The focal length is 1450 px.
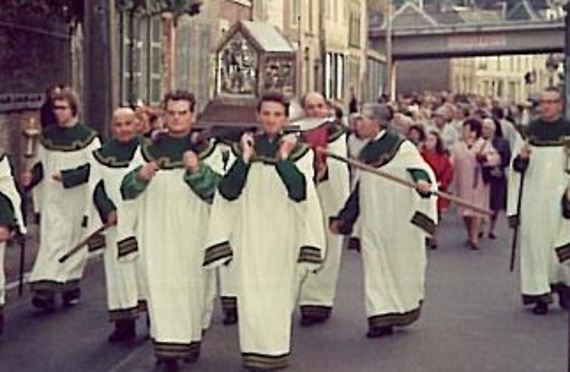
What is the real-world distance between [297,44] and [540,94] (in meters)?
35.3

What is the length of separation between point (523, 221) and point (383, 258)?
1.88 metres

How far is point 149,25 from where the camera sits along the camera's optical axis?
28568 mm

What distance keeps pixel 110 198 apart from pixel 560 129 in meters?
3.86

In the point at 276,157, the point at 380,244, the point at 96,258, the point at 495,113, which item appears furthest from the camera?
the point at 495,113

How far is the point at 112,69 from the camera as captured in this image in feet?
52.9

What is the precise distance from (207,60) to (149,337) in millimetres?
24297

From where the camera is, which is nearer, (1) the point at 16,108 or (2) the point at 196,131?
(2) the point at 196,131

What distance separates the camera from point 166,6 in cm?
2043

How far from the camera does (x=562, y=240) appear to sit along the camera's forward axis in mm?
9443

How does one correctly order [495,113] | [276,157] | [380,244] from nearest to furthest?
[276,157] → [380,244] → [495,113]

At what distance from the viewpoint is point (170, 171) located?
364 inches

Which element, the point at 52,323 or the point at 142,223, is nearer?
the point at 142,223

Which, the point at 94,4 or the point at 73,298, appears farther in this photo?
the point at 94,4

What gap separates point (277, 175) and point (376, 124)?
8.62 feet

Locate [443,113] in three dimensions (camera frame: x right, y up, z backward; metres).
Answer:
(2.34, 1.06, -21.50)

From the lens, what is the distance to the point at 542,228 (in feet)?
39.2

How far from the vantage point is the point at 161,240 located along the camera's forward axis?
9168 millimetres

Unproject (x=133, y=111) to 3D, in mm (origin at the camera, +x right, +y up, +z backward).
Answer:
(-1183, 578, -11290)

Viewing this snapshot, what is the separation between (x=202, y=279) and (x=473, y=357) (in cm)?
192

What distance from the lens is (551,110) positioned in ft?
39.0

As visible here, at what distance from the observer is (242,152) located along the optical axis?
9.05 meters

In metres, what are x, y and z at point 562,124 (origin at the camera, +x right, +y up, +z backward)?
(2.29, 0.51, -12.11)
